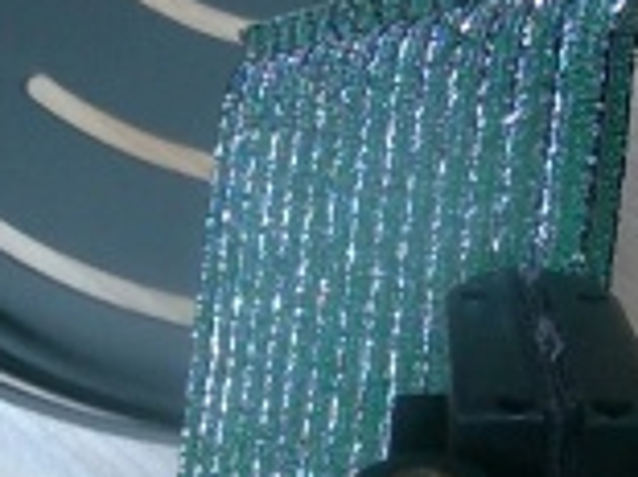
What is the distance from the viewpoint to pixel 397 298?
0.145 meters

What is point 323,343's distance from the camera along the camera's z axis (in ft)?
0.525

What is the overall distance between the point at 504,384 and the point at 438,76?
2.96 inches

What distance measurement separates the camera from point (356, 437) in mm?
147

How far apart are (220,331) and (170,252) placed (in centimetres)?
7.7

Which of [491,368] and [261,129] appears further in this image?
[261,129]

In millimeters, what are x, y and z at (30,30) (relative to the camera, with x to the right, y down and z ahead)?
(-80, -58, 271)

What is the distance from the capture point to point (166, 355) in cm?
24.6

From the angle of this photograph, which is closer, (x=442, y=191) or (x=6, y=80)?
(x=442, y=191)

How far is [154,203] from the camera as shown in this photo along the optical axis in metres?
0.255

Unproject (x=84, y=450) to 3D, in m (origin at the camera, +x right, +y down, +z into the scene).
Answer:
(-0.062, 0.058, 0.247)

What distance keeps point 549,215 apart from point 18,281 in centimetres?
17.8

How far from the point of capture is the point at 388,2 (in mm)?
160

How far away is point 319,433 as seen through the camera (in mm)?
156

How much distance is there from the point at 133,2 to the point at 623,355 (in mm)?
214

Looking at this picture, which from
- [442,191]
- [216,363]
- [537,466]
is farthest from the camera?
[216,363]

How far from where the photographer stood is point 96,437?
24.7cm

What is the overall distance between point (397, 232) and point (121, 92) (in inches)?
5.44

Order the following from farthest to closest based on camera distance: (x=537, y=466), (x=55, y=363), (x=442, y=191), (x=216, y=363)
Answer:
(x=55, y=363) > (x=216, y=363) > (x=442, y=191) > (x=537, y=466)

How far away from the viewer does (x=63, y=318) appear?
0.253 metres

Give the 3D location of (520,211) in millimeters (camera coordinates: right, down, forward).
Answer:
(29, -4, 126)

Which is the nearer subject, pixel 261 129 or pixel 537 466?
pixel 537 466
